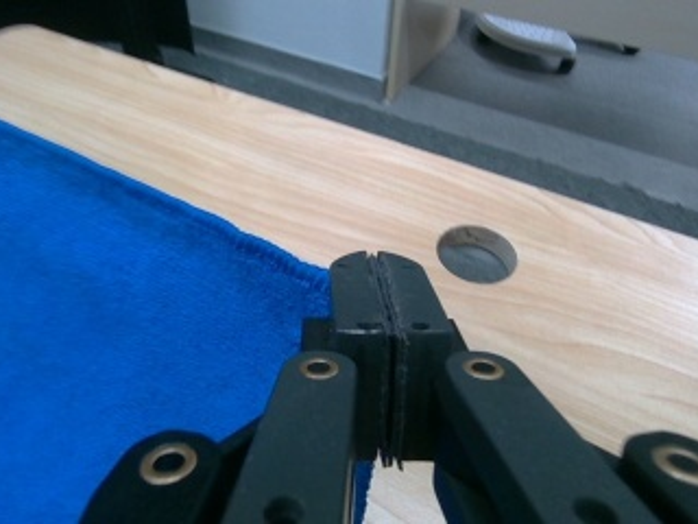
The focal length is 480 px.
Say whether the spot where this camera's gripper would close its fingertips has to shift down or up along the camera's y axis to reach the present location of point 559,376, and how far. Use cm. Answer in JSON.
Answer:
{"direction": "down", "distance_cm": 5.2}

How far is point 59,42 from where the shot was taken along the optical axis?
0.48 metres

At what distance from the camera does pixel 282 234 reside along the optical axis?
0.31m

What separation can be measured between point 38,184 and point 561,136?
1.49 m

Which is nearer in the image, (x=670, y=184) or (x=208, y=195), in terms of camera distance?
(x=208, y=195)

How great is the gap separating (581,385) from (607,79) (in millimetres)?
1755

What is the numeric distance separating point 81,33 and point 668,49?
161.3 cm

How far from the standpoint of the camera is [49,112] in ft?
1.29

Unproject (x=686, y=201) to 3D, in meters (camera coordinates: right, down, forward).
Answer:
(0.868, -0.155, 1.248)

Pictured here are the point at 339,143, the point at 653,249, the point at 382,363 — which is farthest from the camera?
the point at 339,143

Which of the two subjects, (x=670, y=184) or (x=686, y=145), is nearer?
(x=670, y=184)

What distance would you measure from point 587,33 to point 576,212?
3.533ft

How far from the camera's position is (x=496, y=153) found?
135.5 centimetres

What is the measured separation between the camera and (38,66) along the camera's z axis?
447mm

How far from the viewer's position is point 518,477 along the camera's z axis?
0.05 meters

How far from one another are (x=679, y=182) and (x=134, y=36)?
1639 millimetres

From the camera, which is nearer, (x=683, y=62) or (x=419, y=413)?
(x=419, y=413)

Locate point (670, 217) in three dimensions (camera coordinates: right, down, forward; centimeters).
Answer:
(79.9, -11.1, 120.4)

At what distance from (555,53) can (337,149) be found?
5.152ft

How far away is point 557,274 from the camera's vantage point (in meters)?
0.29

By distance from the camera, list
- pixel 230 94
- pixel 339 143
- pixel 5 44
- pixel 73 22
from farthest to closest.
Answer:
pixel 73 22 > pixel 5 44 > pixel 230 94 > pixel 339 143

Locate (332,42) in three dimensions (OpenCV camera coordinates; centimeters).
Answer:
(-5.3, -69.4, 149.4)

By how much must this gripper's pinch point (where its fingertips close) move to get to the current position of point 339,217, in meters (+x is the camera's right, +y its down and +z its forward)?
(-0.011, -0.036, 0.207)

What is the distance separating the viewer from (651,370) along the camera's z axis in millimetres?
251

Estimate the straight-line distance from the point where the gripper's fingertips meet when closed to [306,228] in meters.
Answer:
0.20

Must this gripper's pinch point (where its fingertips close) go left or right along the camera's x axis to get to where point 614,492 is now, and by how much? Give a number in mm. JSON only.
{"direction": "right", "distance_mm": 22}

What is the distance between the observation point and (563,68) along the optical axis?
1689 millimetres
